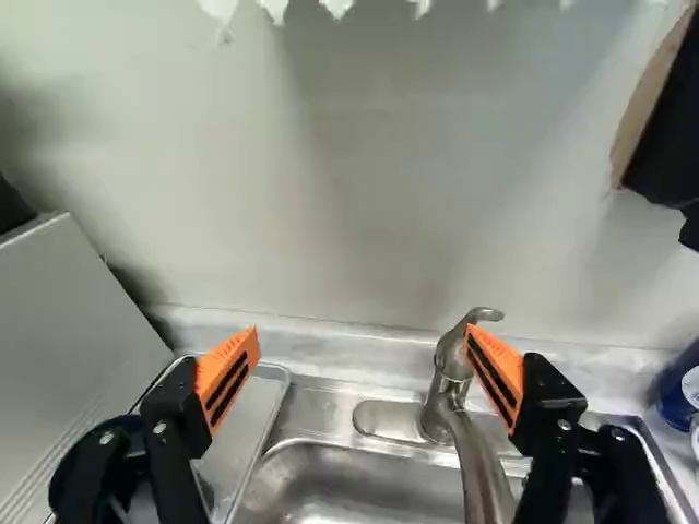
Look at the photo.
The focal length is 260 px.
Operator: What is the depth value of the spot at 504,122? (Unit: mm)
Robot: 248 mm
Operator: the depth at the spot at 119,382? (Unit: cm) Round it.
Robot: 39 cm
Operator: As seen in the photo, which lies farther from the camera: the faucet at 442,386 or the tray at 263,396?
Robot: the tray
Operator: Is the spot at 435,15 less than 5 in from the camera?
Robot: nope
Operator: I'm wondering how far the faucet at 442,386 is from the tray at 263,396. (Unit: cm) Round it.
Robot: 30 cm
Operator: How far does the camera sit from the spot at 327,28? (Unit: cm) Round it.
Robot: 23 cm
